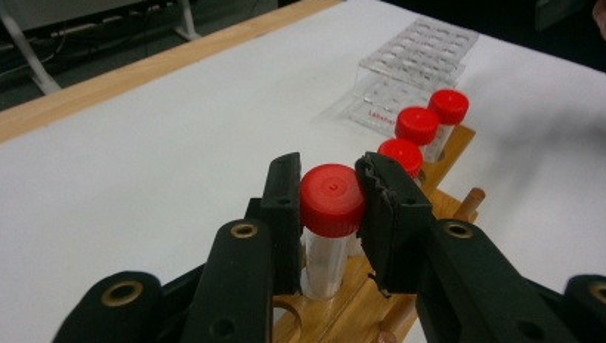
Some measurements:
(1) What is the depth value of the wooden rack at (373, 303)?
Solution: I'd estimate 215 mm.
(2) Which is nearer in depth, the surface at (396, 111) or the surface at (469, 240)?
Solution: Should be the surface at (469, 240).
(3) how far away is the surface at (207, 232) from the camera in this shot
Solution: Approximately 264 mm.
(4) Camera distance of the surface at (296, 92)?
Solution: About 410 mm.
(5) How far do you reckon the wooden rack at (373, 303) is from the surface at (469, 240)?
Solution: approx 166 mm
